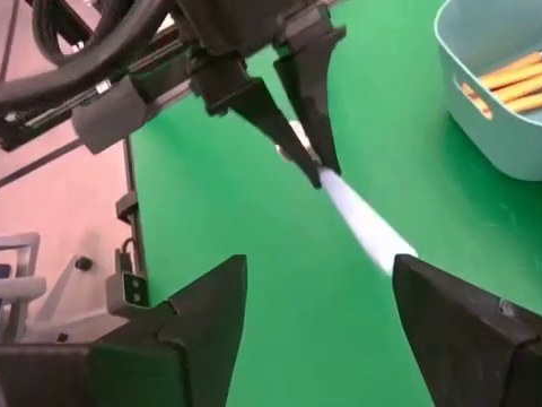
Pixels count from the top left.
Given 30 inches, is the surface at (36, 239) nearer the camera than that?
no

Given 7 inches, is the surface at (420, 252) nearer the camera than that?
no

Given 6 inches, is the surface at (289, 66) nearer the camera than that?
no

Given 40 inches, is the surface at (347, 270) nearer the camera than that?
yes

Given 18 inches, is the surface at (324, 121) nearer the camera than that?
yes

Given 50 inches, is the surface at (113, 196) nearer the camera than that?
no

